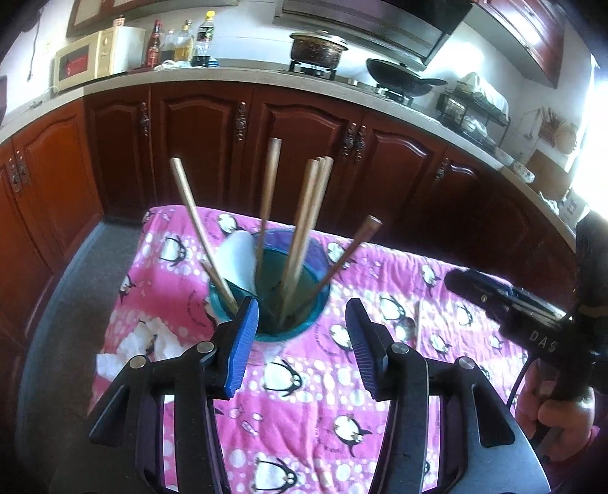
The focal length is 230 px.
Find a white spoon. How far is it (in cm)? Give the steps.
Location: (239, 258)
Edges: (235, 230), (236, 285)
Size in the image = √((236 − 235)² + (285 − 230)²) = 55 px
True size ≈ 5.9 cm
Depth = focal length × true size / size in the image = 230 × 5.9 / 55 = 24.7 cm
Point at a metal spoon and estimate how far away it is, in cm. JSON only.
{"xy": [407, 327], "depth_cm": 35.7}
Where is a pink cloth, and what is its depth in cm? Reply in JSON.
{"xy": [304, 399], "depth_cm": 24.9}
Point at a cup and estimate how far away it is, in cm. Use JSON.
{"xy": [274, 300], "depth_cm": 25.8}
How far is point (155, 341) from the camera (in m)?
0.227
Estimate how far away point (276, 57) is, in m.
0.949
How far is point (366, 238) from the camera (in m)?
0.194
